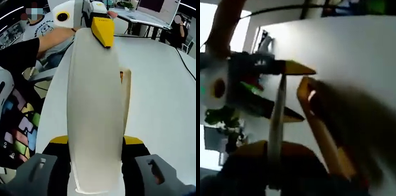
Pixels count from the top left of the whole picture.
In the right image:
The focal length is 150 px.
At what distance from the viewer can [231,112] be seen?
0.929 meters

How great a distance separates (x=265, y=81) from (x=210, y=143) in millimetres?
2593

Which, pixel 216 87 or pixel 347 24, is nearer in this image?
pixel 216 87

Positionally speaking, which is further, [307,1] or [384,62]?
[307,1]

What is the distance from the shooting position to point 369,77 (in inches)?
6.97

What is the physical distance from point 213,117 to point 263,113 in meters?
0.868

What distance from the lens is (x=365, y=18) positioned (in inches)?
7.14

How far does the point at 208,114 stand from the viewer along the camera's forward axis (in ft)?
2.986

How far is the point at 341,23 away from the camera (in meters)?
0.236

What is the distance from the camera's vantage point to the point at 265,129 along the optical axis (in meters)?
0.598

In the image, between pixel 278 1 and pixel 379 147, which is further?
pixel 278 1

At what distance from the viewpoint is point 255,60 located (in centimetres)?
21.0

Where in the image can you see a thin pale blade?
(276, 116)

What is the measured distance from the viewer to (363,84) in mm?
186

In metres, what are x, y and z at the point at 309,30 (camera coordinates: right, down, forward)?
(0.033, -0.172, 0.359)

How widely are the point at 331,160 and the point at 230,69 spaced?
19.4 centimetres

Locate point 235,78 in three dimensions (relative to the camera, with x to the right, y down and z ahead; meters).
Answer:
(-0.096, -0.029, 0.213)

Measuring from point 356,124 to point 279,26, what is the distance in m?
0.654
